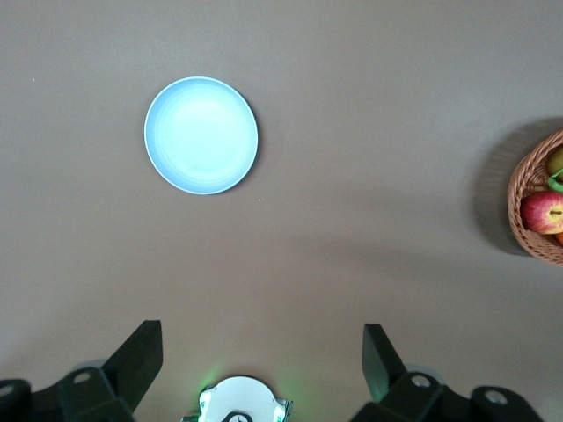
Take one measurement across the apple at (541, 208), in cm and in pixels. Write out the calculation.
Actual size ≈ 6.7 cm
Edge pixels: (541, 192), (541, 233)
Size in the image = 233 - 192 = 41 px
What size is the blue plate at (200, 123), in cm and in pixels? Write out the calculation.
Actual size ≈ 19.9 cm
Edge pixels: (201, 76), (201, 193)
Size in the image = 193 - 76 = 117 px
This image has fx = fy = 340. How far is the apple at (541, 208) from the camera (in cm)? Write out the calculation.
Depth = focal length × actual size / size in the image = 340 × 6.7 / 41 = 55.6 cm
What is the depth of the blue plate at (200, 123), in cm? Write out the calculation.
Depth = focal length × actual size / size in the image = 340 × 19.9 / 117 = 57.8 cm
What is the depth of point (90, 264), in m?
0.685
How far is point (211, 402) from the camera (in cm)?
70.6
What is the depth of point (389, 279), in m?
0.658
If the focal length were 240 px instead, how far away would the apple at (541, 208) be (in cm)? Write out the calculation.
Depth = focal length × actual size / size in the image = 240 × 6.7 / 41 = 39.2 cm
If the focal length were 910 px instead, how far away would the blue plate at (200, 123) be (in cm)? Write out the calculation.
Depth = focal length × actual size / size in the image = 910 × 19.9 / 117 = 154.8 cm
